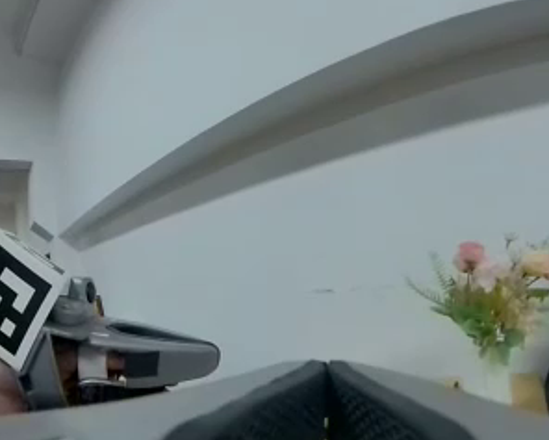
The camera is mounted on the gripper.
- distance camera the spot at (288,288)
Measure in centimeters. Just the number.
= 85.8
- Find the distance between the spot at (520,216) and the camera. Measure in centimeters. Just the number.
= 45.5
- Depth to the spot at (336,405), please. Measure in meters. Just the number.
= 0.093
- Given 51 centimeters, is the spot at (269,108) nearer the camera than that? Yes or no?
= No.
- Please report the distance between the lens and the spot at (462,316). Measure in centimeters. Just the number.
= 30.7
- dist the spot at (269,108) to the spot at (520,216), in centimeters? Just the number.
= 67.3
